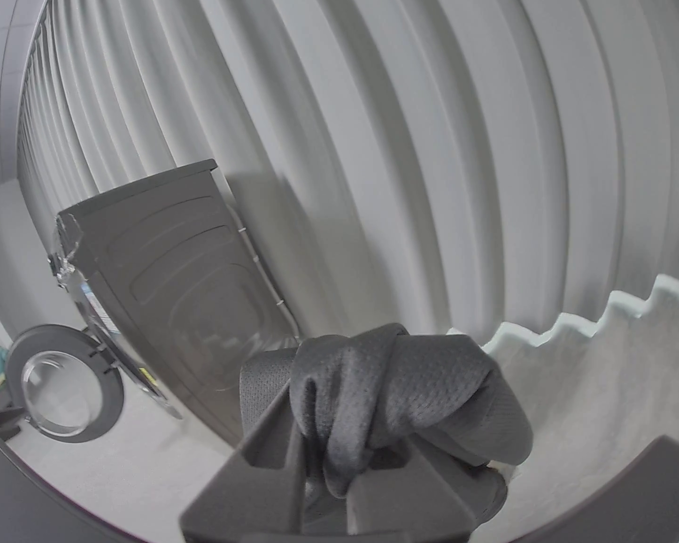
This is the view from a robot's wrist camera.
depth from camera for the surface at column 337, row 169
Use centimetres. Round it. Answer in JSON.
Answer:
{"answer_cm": 68}
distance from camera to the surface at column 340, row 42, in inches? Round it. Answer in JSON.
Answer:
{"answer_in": 17}
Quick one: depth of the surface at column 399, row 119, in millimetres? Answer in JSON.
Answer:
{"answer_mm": 545}
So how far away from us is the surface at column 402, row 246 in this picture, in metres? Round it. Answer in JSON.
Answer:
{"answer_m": 0.68}
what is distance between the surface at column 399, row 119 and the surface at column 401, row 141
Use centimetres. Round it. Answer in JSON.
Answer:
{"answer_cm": 6}
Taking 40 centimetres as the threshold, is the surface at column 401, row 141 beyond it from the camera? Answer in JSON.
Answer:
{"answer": true}
